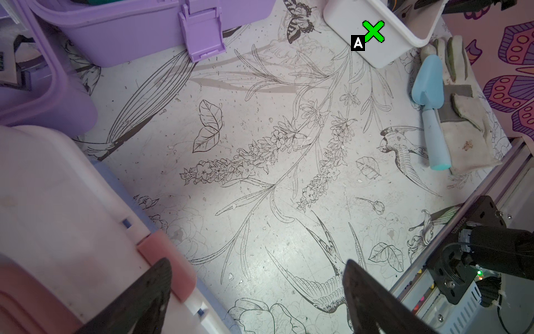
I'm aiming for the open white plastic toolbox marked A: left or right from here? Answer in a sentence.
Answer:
From the hand's current position, the open white plastic toolbox marked A is to the right.
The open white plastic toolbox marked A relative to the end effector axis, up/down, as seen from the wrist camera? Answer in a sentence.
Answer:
In the wrist view, the vertical jog that puts the tool tip in line with the open white plastic toolbox marked A is 12.8 centimeters up.
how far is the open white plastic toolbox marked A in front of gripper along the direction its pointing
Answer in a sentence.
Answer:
Along the tool axis, the open white plastic toolbox marked A sits beyond the tool tip by 28.0 centimeters.
